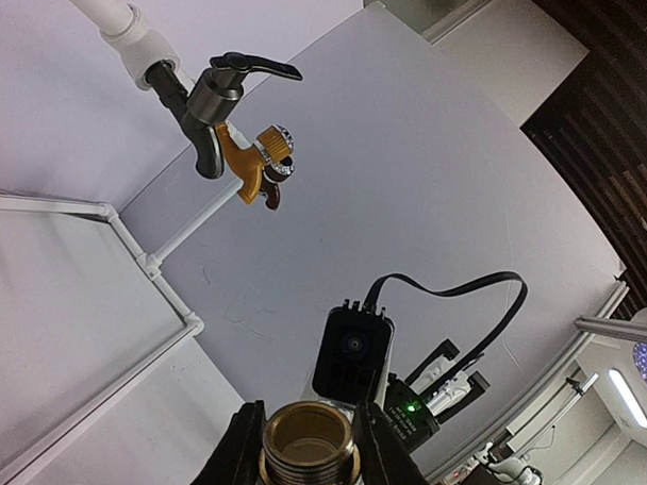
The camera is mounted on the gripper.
I'm trying to figure out if point (x=546, y=137) or point (x=349, y=4) is closer to the camera. Which?
a) point (x=546, y=137)
b) point (x=349, y=4)
b
I'm trying to figure out if point (x=60, y=199) or point (x=13, y=234) is closer to the camera. Which?
a) point (x=13, y=234)
b) point (x=60, y=199)
a
I'm trying to figure out if point (x=309, y=214) or point (x=17, y=371) is closer to the camera. Which?
a) point (x=17, y=371)
b) point (x=309, y=214)
a
Estimate the camera's range to point (x=252, y=295).
a) 85 centimeters
b) 41 centimeters
c) 175 centimeters
a
distance point (x=60, y=199) and point (x=252, y=295)
a) 52 centimeters
b) 137 centimeters
c) 32 centimeters
d) 84 centimeters
a
Please give distance of point (x=17, y=371) from point (x=13, y=234).
a) 15 centimeters
b) 8 centimeters
c) 27 centimeters
d) 5 centimeters
c
